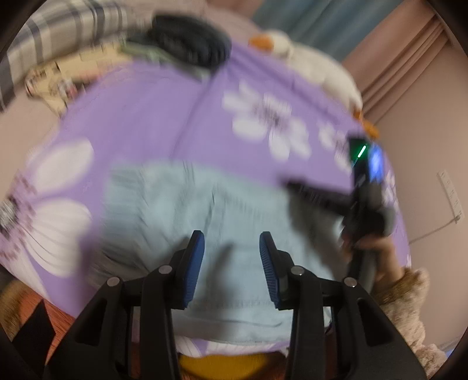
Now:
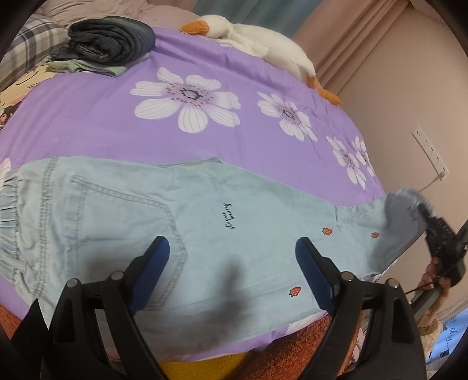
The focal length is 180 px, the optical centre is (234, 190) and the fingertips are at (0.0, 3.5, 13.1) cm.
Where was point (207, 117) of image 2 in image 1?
[289, 143]
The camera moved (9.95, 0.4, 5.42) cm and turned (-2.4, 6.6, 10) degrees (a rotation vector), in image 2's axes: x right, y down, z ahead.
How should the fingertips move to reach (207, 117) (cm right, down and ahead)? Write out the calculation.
In image 1: (289, 143)
Lens distortion: too large to triangulate
Depth ≈ 30.1 cm
Right of the camera ≈ -4.8 cm
Down from the camera ≈ -13.1 cm
From the fingertips = (right, down, depth) - fingertips = (-4.8, -13.1, 30.1) - (0.0, 3.5, 13.1) = (-4.8, -16.6, 17.0) cm
Between the fingers? no
